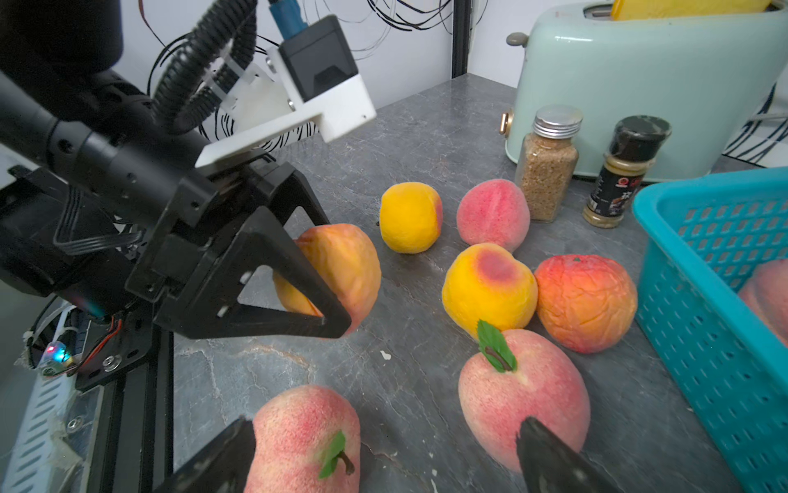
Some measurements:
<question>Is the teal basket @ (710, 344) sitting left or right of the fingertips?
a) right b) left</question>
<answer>a)</answer>
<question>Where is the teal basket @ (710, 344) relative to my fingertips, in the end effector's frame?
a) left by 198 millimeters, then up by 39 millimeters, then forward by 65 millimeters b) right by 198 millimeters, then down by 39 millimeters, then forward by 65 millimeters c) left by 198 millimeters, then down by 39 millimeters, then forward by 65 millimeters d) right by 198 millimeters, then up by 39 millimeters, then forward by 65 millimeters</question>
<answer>b)</answer>
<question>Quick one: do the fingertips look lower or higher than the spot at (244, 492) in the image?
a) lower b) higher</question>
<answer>b)</answer>
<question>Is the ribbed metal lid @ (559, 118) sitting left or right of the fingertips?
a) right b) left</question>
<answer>a)</answer>
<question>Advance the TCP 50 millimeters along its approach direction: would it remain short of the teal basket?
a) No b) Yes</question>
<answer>b)</answer>
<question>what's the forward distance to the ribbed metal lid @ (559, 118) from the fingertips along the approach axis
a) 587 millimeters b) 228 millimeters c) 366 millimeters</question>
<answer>b)</answer>
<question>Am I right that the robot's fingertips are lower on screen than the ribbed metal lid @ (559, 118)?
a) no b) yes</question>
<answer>b)</answer>
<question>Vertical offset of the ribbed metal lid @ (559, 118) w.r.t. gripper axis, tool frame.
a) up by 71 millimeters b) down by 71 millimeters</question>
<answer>a)</answer>
